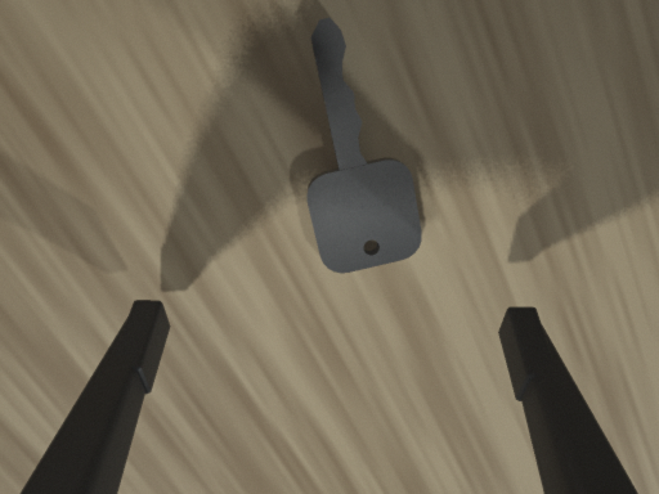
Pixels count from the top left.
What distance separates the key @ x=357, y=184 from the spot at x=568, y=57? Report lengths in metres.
0.057 metres
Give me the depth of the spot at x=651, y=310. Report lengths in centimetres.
14.6 centimetres
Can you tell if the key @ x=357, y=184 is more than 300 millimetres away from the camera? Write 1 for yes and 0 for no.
0
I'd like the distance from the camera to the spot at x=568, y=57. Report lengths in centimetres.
12.1 centimetres
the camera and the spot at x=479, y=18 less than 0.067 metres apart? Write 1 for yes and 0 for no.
0
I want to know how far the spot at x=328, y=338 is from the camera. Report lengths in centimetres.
14.1 centimetres
